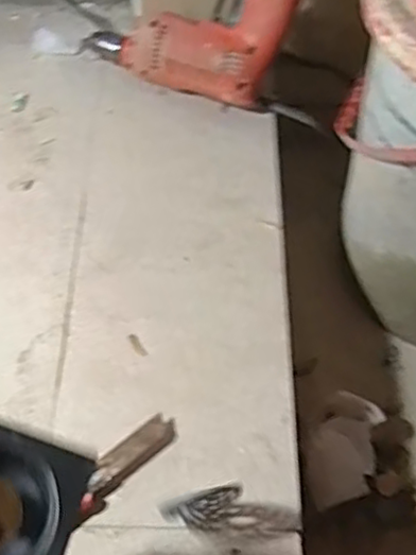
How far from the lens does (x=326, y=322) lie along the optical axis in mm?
779

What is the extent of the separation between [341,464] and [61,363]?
270 millimetres

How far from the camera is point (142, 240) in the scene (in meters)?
0.688

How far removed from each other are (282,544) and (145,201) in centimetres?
36.3

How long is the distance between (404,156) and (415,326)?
21.3cm

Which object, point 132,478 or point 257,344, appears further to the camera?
point 257,344

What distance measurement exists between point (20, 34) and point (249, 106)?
12.90 inches

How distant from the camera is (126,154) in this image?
0.760 m

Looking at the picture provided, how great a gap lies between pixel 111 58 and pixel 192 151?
0.558 ft

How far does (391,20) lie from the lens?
54.2cm

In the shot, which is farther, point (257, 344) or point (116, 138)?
point (116, 138)

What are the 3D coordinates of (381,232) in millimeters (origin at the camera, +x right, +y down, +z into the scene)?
(165, -42, 685)

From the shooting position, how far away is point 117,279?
66.2 centimetres

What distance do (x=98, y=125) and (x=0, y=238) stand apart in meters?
0.182

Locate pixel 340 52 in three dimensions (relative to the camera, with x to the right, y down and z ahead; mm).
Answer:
(152, -260, 842)

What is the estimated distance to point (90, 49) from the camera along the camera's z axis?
2.801ft

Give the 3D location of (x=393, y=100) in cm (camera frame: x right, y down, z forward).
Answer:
(15.0, -14.4, 59.1)

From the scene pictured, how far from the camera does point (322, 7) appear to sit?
2.676ft

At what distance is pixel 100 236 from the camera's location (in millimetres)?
690

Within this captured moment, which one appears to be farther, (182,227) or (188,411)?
(182,227)

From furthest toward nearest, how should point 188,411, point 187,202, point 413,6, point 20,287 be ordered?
1. point 187,202
2. point 20,287
3. point 188,411
4. point 413,6

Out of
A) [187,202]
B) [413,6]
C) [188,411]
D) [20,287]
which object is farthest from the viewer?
[187,202]

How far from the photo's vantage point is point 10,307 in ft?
2.082
